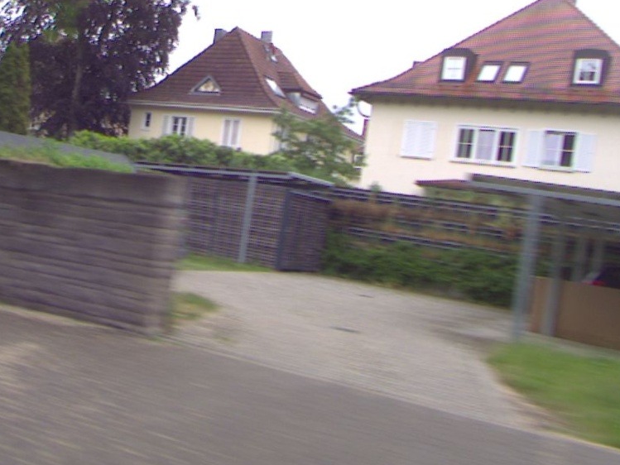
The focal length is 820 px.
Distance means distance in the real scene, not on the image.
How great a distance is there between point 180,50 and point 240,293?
3758 cm

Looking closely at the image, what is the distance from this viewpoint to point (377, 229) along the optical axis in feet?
79.6

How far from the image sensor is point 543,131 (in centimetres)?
3648

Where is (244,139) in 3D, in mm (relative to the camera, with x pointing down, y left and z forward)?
(-5017, 3689, 46173)

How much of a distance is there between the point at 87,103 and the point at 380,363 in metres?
43.3

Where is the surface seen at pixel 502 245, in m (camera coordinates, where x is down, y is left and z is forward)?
(0.31, -4.83, 22.95)

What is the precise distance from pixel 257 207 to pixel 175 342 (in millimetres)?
13751

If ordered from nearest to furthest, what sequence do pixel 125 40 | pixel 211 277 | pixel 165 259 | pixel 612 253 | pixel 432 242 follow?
pixel 165 259
pixel 211 277
pixel 612 253
pixel 432 242
pixel 125 40

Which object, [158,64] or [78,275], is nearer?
[78,275]

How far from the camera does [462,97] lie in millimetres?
37168

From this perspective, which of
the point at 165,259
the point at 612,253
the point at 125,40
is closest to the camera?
the point at 165,259

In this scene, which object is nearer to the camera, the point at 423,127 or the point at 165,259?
the point at 165,259

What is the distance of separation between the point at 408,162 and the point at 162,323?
30.8 m

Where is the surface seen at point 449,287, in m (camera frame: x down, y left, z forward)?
(1.38, -3.54, 23.13)

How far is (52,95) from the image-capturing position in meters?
48.4

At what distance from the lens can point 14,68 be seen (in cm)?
2926

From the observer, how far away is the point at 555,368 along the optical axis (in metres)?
11.1

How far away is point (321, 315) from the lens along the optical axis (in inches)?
538

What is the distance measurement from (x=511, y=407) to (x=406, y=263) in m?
14.9

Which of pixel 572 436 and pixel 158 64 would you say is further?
pixel 158 64

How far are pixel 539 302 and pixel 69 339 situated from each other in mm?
11078

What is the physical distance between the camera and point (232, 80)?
157ft

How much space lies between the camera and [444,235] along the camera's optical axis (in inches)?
927
